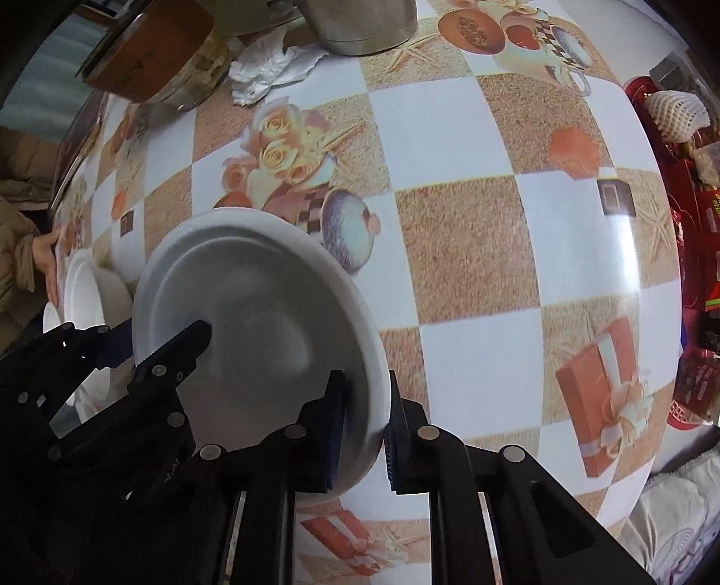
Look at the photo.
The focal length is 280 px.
### Is the spot at (188, 248) nearer to the camera than the spot at (386, 83), or the other way round?
The spot at (188, 248)

### Roughly how far is the spot at (386, 83) from the spot at (546, 197) in the actual scene, in cm?
Roughly 13.2 centimeters

### Range to the spot at (502, 276), in cm?
Roughly 14.8 centimeters

### How far back from the lens is the spot at (546, 197), in cm?
Roughly 13.4 centimeters

### How far away does the spot at (322, 93) sit from the point where this was shot, in cm?
Roughly 15.9 centimeters

### Depth-wise, which is further back, the spot at (359, 389) or the spot at (481, 129)?
The spot at (481, 129)

